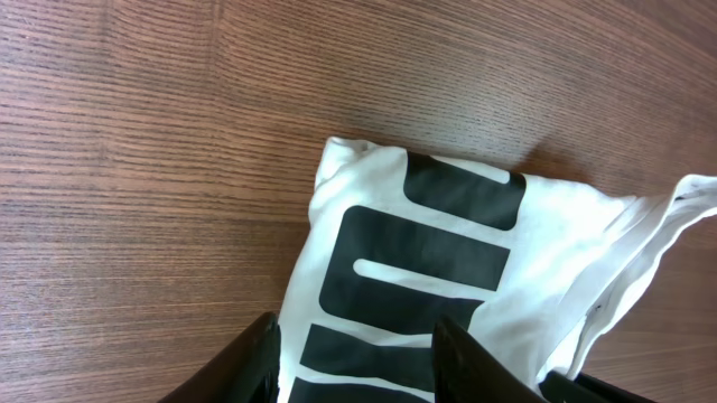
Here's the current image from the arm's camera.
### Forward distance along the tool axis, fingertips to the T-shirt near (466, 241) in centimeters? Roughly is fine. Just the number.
8

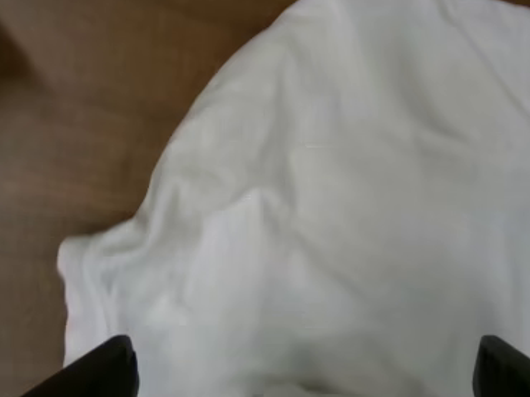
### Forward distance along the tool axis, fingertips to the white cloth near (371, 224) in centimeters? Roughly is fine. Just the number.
14

